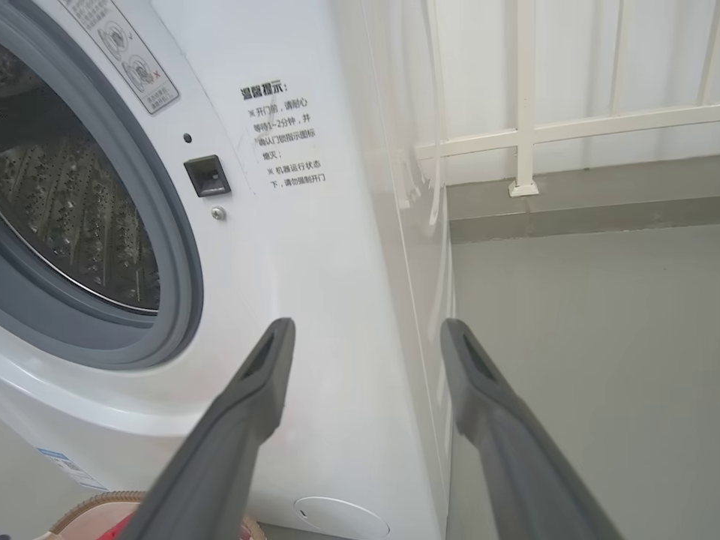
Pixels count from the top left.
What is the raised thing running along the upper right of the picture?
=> It is a white railing mounted on a low ledge.
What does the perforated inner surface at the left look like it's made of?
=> Shiny metal, likely stainless steel
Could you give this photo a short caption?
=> A gripper reaches toward an open front-loading washing machine beside a white railing.
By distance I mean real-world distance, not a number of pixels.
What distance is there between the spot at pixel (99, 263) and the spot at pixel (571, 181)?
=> 0.998 m
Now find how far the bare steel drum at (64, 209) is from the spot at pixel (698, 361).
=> 0.936 m
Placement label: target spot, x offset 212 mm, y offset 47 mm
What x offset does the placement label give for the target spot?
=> The x offset for the target spot is 212 mm.
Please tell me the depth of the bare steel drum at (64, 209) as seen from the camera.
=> 0.503 m
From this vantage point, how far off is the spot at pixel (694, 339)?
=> 0.560 m
